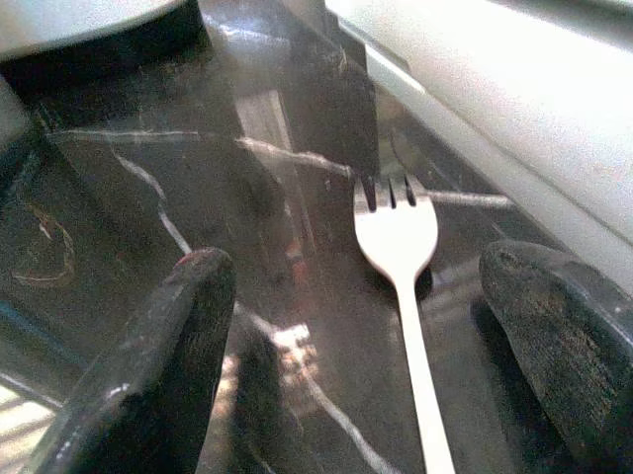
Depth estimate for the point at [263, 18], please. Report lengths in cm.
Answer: 32.3
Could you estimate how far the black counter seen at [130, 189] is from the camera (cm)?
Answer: 18.0
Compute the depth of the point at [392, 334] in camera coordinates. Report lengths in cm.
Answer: 10.9
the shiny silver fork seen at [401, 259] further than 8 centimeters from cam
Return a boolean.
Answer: true
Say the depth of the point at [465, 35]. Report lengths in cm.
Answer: 20.0
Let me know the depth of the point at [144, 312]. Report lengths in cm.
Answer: 6.8
